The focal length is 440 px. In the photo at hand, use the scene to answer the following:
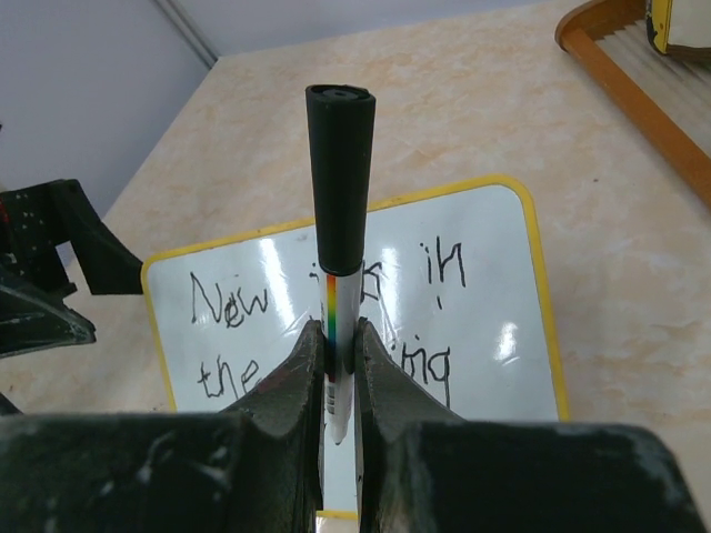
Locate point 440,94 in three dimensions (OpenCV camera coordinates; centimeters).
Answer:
(10.3, -21.3, 52.6)

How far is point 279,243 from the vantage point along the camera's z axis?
0.298m

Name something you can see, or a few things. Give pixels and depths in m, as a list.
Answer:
- marker [338, 211]: 0.089 m

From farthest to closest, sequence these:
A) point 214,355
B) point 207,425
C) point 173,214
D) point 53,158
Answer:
point 53,158 → point 173,214 → point 214,355 → point 207,425

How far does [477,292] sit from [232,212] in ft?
1.389

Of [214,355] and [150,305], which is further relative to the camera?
[150,305]

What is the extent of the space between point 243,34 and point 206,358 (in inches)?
27.94

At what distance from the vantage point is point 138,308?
1.888ft

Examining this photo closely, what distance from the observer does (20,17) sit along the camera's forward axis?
2.153 ft

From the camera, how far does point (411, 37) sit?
2.017 ft

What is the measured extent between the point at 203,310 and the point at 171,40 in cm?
74.5

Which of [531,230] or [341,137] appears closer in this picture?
[341,137]

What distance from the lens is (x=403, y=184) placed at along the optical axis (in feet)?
1.563

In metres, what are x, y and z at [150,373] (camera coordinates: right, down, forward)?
(-0.237, 0.120, 0.500)

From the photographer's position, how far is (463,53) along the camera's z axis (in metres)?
0.545

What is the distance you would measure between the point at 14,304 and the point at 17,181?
53.8 centimetres

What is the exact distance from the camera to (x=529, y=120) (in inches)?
17.51

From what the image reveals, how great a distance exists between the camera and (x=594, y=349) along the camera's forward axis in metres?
0.311
